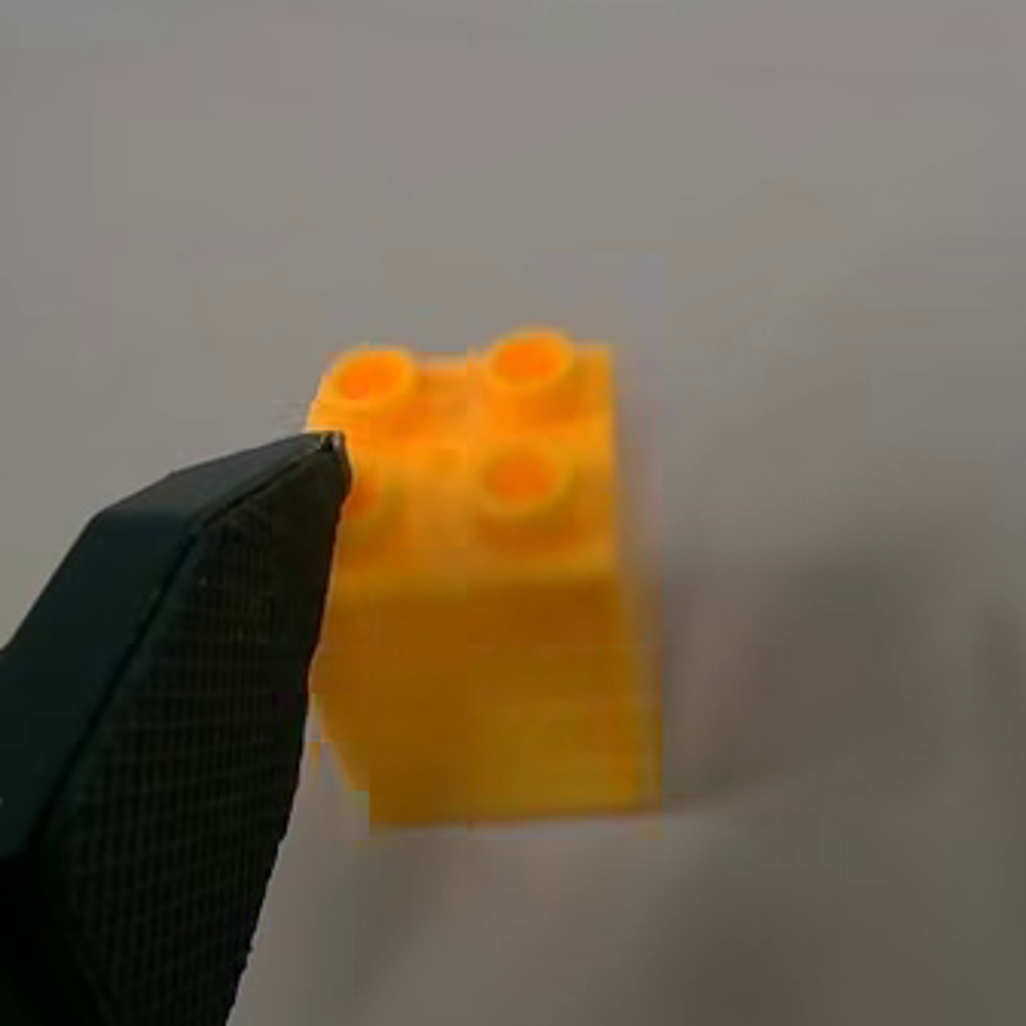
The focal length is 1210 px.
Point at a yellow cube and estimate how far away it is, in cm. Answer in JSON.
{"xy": [483, 572], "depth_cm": 10.6}
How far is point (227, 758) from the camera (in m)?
0.076
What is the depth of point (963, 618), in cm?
14.4
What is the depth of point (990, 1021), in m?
0.109
